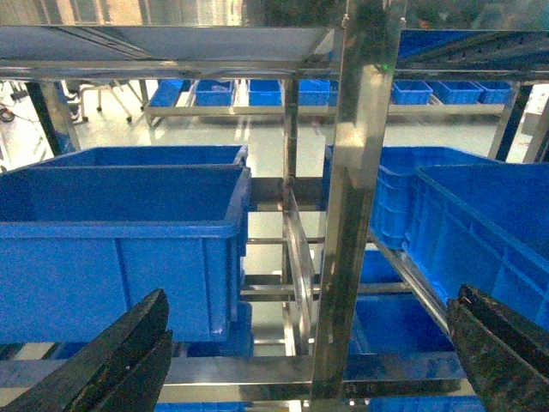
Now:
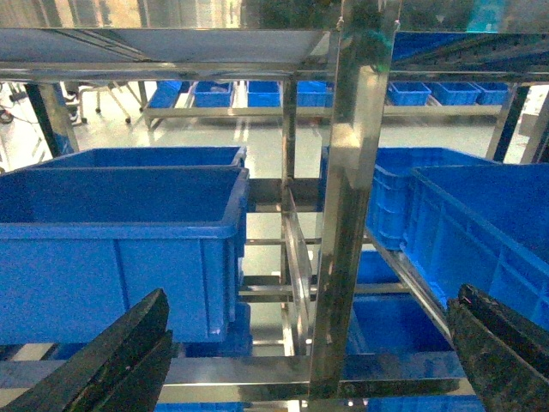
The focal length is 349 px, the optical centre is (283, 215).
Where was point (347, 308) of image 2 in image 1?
[350, 307]
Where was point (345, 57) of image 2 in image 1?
[349, 55]
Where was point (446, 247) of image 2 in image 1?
[449, 247]
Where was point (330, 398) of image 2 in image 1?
[332, 398]
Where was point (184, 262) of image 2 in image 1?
[186, 261]
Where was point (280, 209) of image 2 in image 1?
[281, 208]
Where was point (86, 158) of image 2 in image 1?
[87, 157]
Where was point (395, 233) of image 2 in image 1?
[398, 232]
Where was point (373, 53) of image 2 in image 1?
[378, 51]
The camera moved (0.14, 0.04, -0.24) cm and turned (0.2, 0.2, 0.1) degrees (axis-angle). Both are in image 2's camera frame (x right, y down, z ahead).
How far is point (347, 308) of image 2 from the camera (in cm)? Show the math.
In image 1: (350, 307)
Lens distortion: small
With the camera's turn undone = (350, 307) rotated by (-0.2, -0.2, -0.1) degrees = (349, 308)
Disparity in x = 349 − 347 = 2 px, too small to triangulate
Depth ≈ 35.7 cm
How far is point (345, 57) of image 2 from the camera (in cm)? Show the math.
In image 1: (349, 55)
Lens distortion: small
With the camera's turn undone = (349, 55) rotated by (-0.2, -0.2, -0.1) degrees = (347, 56)
Disparity in x = 347 − 345 = 2 px, too small to triangulate
Depth ≈ 23.2 cm
